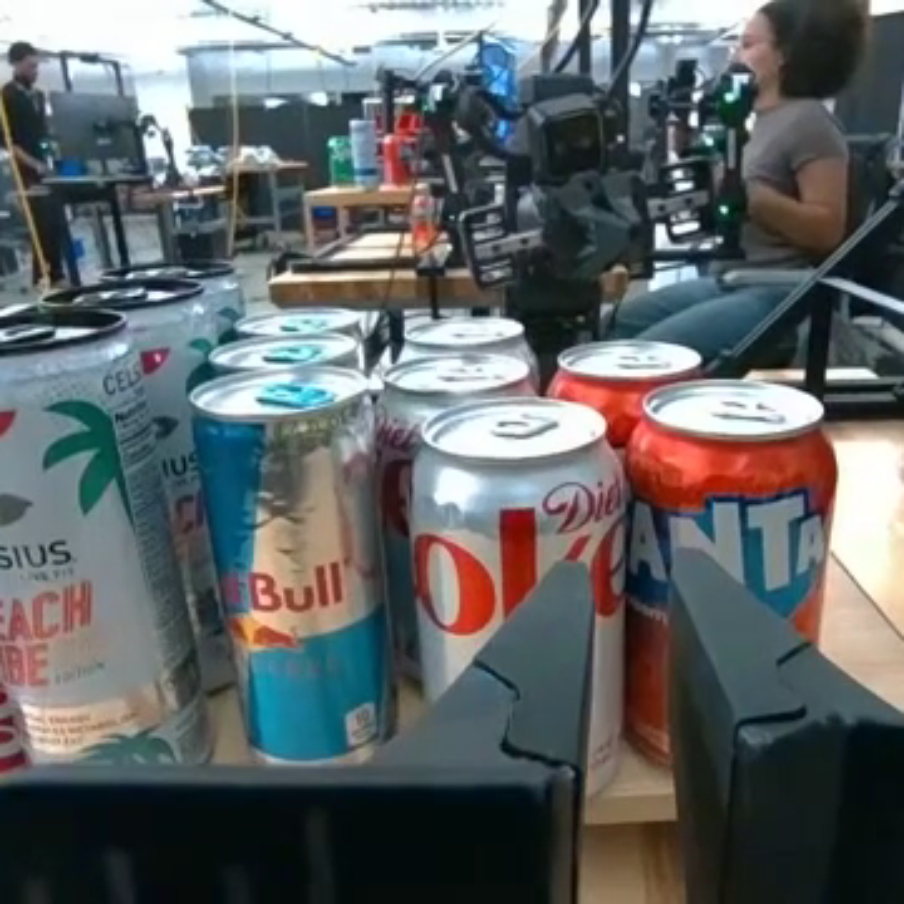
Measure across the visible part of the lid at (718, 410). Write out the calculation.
True size ≈ 5.3 cm
Edges: (646, 410), (822, 410)
Size in pixels = 822 - 646 = 176 px
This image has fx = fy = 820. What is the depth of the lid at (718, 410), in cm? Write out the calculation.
Depth = focal length · true size / size in pixels = 820 · 5.3 / 176 = 24.7 cm
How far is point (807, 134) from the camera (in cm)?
187.3
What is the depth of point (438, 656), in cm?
24.7
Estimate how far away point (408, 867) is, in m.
0.04
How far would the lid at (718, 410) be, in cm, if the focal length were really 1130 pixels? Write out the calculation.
Depth = focal length · true size / size in pixels = 1130 · 5.3 / 176 = 34.0 cm
